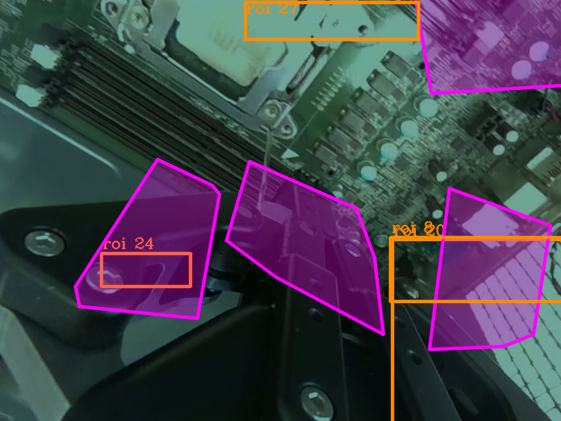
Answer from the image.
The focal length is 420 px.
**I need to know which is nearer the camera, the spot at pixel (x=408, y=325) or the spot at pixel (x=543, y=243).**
The spot at pixel (x=408, y=325) is the nearer one.

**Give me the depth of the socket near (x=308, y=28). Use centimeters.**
It's 17.8 centimetres away.

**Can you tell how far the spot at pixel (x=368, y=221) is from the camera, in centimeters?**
I'd estimate 23.3 centimetres.

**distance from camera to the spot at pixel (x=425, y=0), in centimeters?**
Somewhere near 17.6 centimetres.

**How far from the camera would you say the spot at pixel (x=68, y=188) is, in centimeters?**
It's roughly 20.1 centimetres from the lens.

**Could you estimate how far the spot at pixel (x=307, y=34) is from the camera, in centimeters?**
I'd say 17.9 centimetres.

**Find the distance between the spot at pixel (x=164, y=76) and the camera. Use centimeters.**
That's 19.4 centimetres.

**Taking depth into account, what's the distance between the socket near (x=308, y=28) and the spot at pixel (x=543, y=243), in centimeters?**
About 14.1 centimetres, straight-line.

